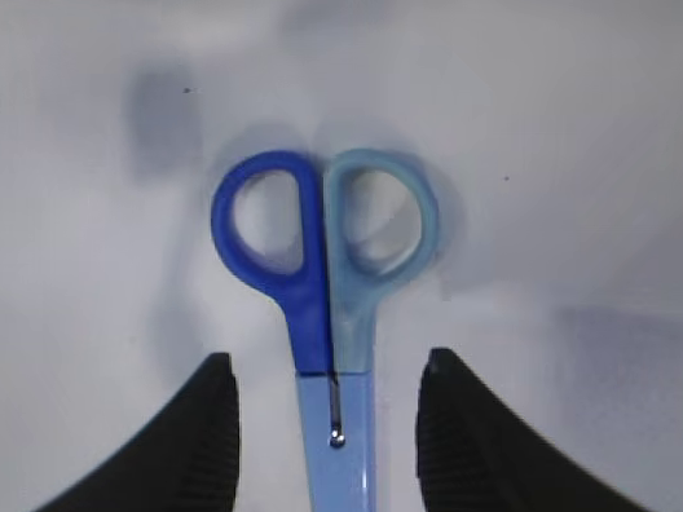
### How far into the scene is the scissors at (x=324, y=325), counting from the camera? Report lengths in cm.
approx. 15 cm

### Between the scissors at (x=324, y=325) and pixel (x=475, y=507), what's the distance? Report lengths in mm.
approx. 73 mm

